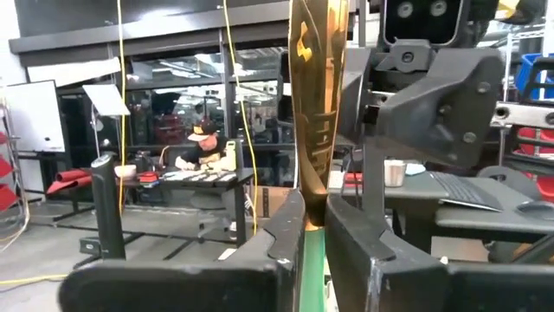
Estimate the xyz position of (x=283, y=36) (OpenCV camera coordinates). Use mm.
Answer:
(43, -1301, 2980)

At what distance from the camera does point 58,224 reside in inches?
132.60

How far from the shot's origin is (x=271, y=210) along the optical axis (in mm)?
3273

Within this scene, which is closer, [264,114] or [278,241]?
[278,241]

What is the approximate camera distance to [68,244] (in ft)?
9.471

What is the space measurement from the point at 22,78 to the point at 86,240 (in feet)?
8.592

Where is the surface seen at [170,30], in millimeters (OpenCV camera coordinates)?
(-1260, -1487, 3233)

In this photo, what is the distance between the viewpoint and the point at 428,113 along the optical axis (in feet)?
0.451

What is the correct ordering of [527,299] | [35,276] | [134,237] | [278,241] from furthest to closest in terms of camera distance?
[134,237] > [35,276] > [278,241] > [527,299]

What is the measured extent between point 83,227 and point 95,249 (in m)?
0.749

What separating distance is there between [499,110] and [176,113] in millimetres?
3877

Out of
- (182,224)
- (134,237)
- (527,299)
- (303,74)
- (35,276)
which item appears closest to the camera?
(527,299)

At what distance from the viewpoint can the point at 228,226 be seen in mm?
2887

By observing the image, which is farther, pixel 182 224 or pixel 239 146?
pixel 182 224

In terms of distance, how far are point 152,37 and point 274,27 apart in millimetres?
1544

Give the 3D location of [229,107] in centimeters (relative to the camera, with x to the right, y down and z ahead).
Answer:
(-59.9, -62.6, 338.7)

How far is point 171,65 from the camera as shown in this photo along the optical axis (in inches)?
143.16

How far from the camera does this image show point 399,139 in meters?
0.129

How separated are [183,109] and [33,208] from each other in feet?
8.145

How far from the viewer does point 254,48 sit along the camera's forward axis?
11.003ft

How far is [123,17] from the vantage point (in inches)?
133.31

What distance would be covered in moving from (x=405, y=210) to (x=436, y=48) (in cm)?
80.6

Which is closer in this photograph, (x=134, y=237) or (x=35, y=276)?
(x=35, y=276)
